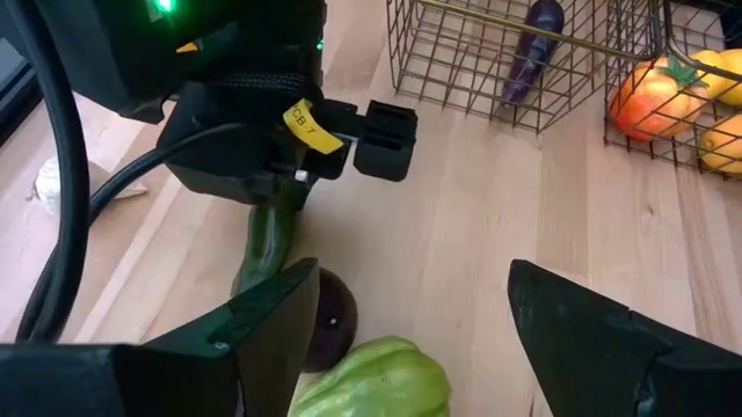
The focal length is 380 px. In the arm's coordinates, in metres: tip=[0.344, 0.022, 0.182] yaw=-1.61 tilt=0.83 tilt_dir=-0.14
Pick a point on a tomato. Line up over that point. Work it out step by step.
Tomato: pixel (653, 99)
Going straight down, the gripper lands at: (368, 347)
Gap right in the image ~ 0.260 m
Gap up in the image ~ 0.215 m
Image right, in the arm's axes = (cos(yaw), sin(yaw)) = (cos(-1.61), sin(-1.61)) = (-0.039, -0.999)
Image up, in the arm's axes = (-sin(yaw), cos(yaw)) = (0.999, -0.039)
Move = gap right * image right + gap up * image up = 0.260 * (-0.039, -0.999) + 0.215 * (0.999, -0.039) = (0.205, -0.268) m
Target = tip + move = (0.344, 0.022) + (0.205, -0.268) = (0.549, -0.246) m
Distance to move = sqrt(0.205**2 + (-0.268)**2) = 0.337 m
Lined up to begin with (within 0.02 m)? 0.337 >= 0.02, so no
